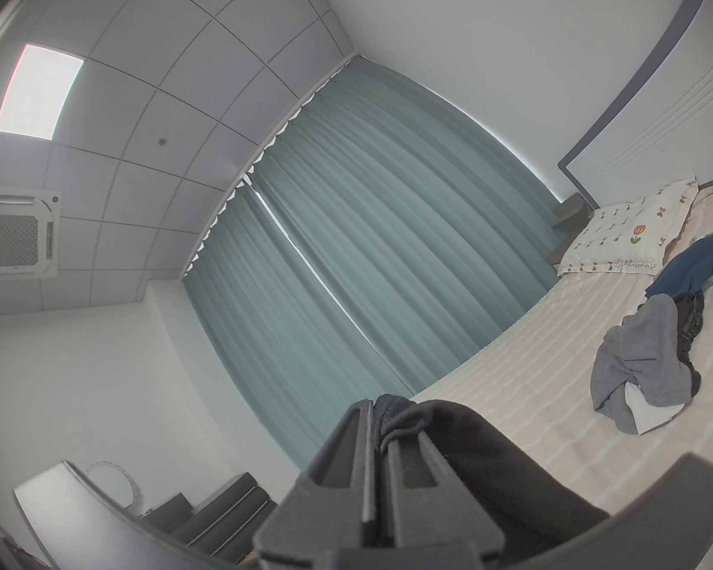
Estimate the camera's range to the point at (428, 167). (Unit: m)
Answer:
1.44 m
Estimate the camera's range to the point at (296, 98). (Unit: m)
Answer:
1.72 m
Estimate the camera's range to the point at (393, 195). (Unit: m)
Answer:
1.54 m
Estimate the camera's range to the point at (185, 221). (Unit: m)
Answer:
2.01 m
